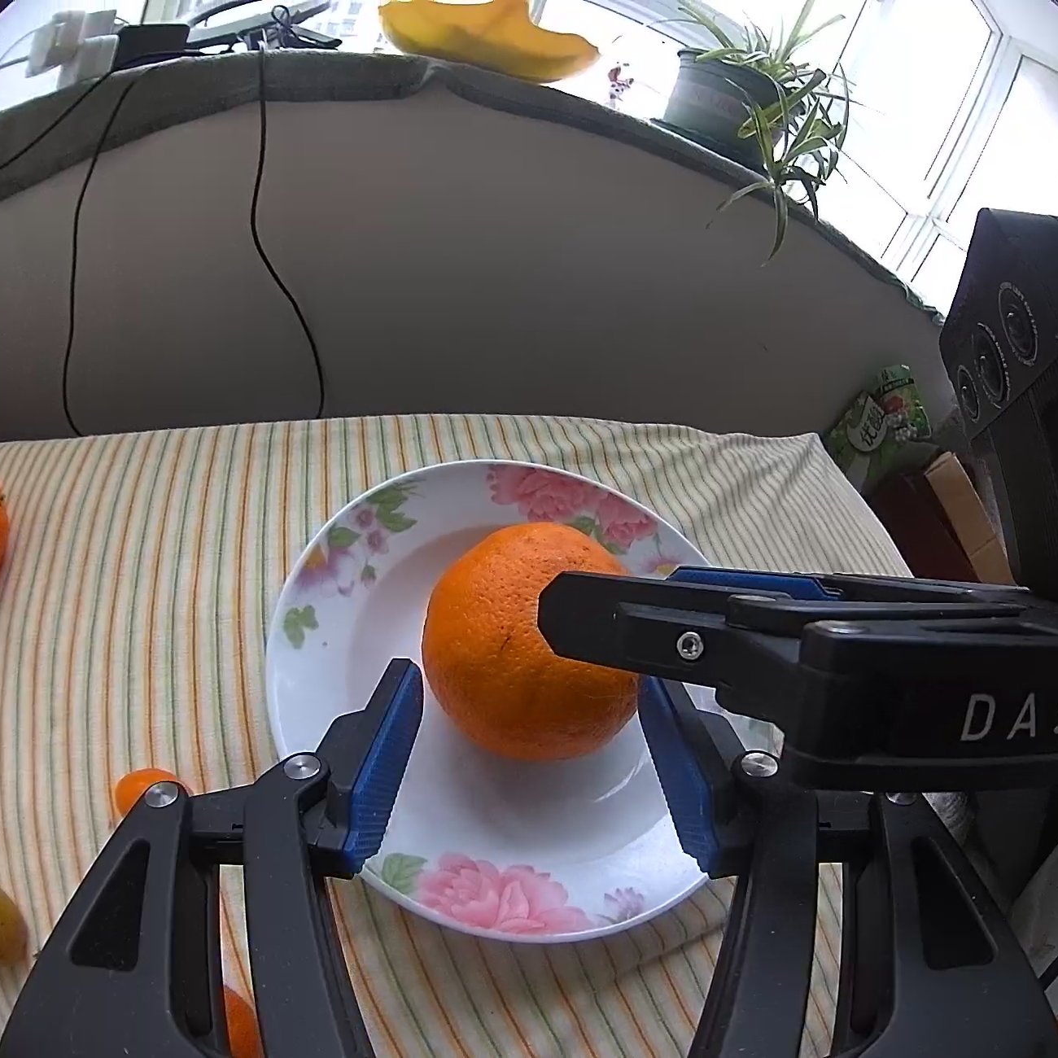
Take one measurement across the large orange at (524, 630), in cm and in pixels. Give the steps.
Physical span ≈ 6.9 cm
Edge pixels: (514, 525), (538, 759)
Apparent span = √((538 - 514)² + (759 - 525)²) = 235 px
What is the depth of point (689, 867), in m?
0.125
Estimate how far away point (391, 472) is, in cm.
23.2
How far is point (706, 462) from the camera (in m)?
0.307
